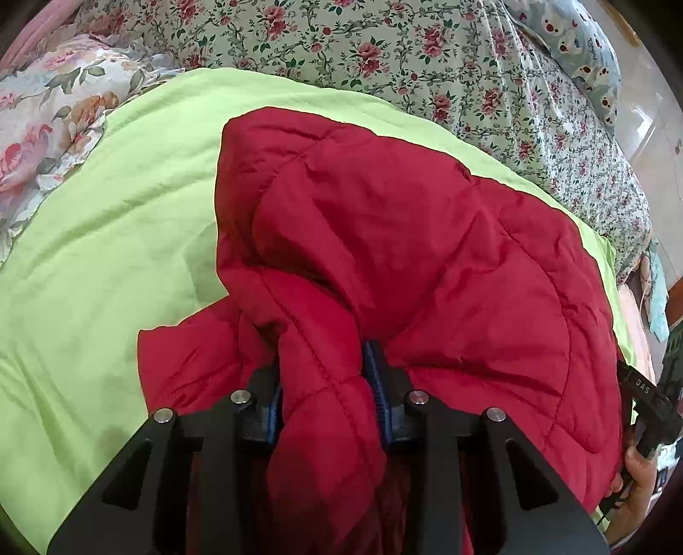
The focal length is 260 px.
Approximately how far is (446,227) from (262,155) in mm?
91

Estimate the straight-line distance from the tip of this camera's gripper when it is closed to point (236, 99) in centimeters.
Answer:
29.7

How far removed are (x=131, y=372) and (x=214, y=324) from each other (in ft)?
0.220

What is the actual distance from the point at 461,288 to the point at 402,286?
29 mm

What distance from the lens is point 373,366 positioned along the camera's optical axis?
0.294 feet

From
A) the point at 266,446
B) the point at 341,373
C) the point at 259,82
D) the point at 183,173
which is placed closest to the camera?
the point at 266,446

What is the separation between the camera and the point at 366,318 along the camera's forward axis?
110 mm

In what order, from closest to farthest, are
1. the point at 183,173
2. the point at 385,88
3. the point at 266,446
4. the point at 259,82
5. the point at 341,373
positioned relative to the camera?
the point at 266,446, the point at 341,373, the point at 183,173, the point at 259,82, the point at 385,88

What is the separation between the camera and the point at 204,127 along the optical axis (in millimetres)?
221

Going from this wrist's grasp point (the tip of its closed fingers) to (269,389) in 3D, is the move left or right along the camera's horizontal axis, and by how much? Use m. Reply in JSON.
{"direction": "left", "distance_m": 0.019}

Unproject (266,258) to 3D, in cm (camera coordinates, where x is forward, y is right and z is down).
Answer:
(11.4, -2.8, -1.0)

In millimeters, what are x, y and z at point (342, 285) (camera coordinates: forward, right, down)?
(106, 6, 2)

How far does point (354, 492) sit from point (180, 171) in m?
0.259

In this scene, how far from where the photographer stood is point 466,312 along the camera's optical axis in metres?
0.103

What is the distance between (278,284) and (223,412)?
0.184 ft

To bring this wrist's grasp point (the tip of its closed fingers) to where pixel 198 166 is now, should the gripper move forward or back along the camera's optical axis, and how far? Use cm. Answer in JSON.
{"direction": "forward", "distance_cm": 7.8}

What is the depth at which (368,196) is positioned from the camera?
0.354 feet

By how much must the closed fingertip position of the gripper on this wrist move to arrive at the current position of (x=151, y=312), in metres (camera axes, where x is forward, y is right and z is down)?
(0.011, -0.115, -0.014)

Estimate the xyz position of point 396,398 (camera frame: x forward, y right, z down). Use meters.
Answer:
(0.075, 0.021, 0.037)

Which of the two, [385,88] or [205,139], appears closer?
[205,139]

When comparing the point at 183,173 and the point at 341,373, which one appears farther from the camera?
the point at 183,173

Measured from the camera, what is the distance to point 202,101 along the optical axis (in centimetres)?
23.6

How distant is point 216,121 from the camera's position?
0.744ft

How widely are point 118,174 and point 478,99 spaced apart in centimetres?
50.8

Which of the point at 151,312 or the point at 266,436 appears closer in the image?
the point at 266,436

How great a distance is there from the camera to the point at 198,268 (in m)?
0.168

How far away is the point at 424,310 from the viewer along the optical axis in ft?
0.359
